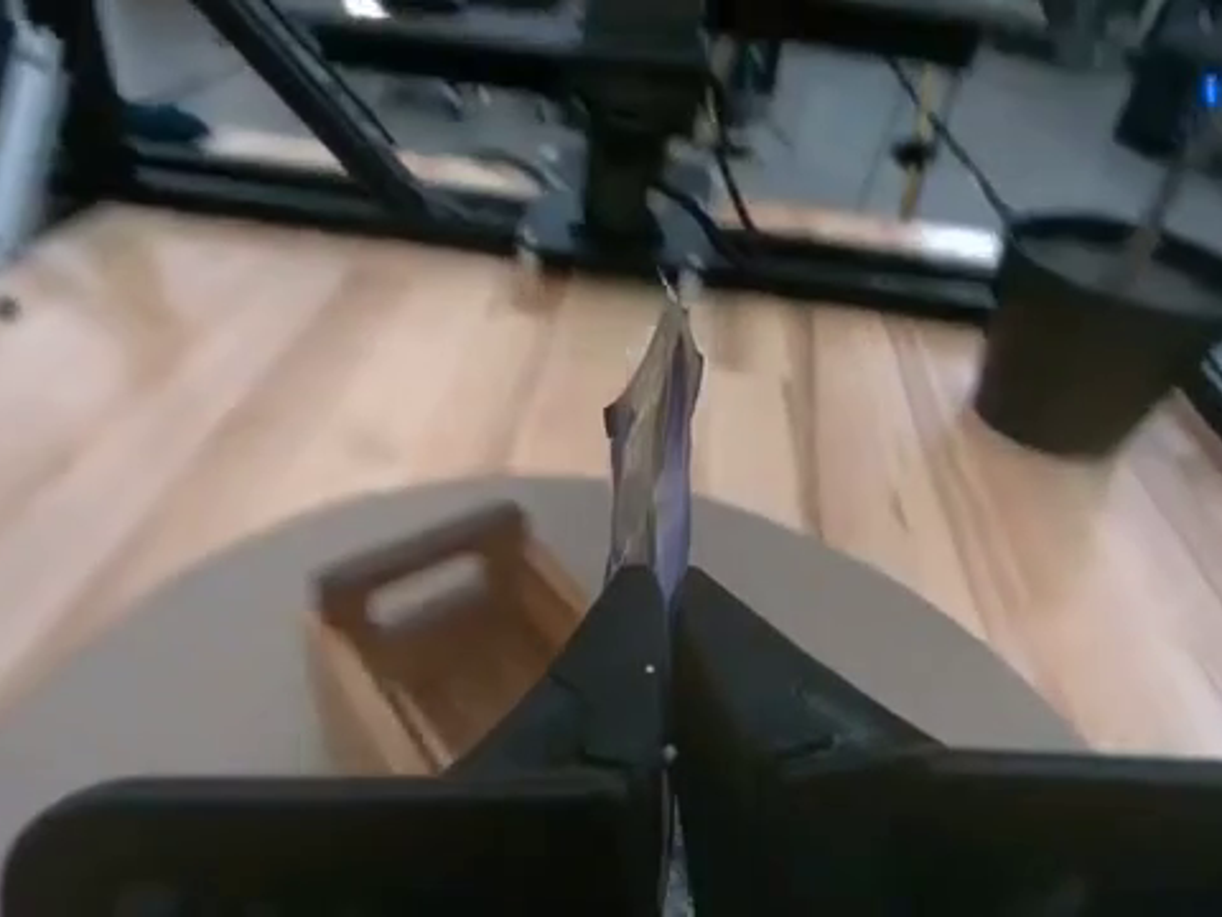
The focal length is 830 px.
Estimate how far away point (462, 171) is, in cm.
65.7
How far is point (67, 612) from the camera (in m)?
0.297
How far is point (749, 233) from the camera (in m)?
0.569
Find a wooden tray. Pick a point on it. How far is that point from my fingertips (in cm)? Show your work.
Where the fingertips would meet: pixel (658, 604), depth ≈ 10.9 cm
Wooden tray: pixel (446, 612), depth ≈ 27.2 cm
Ahead = object depth - fingertip depth = 27.2 - 10.9 = 16.3 cm
Right of the fingertips ≈ -5.4 cm
Down from the fingertips ≈ 3.0 cm
Distance = √(ahead² + right² + down²) = √(16.3² + (-5.4)² + 3.0²) = 17.4 cm
